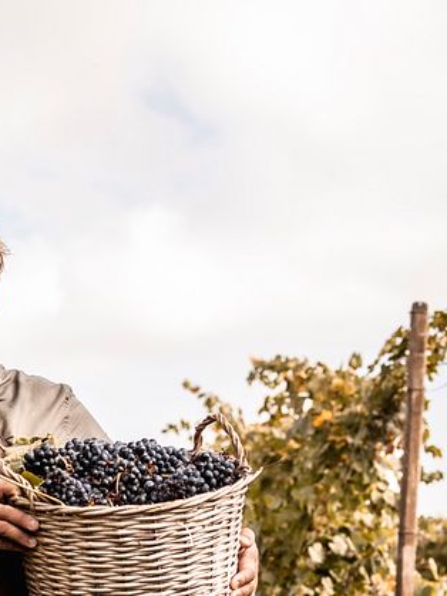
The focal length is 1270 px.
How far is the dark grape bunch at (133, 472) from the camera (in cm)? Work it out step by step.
Opposite edges: (25, 472), (245, 472)
Real size ≈ 39.6 cm
Size in the image = 245 - 25 = 220 px
Depth = focal length × real size / size in the image = 1270 × 39.6 / 220 = 228.6 cm
